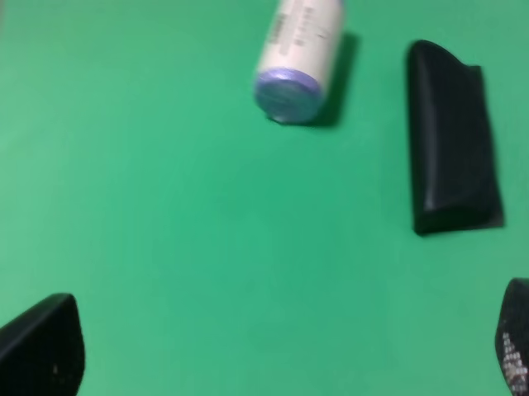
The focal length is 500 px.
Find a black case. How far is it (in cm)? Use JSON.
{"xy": [456, 194], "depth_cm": 36.9}
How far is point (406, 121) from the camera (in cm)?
44.4
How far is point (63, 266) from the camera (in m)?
0.409
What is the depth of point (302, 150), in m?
0.439
